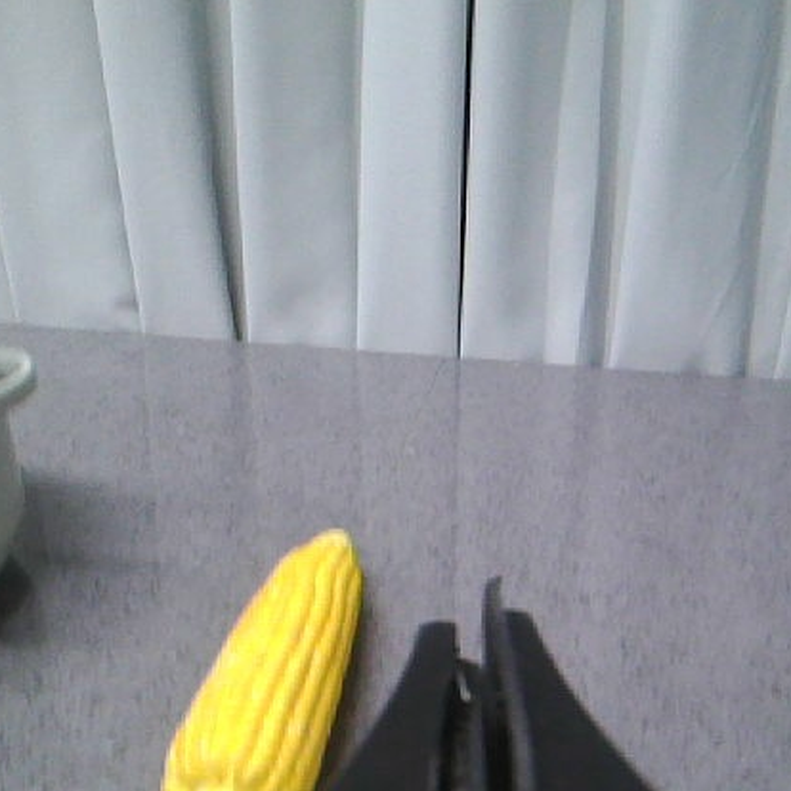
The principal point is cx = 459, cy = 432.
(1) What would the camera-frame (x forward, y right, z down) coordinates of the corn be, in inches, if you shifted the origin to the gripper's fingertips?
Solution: 7.6, -2.9, 2.8
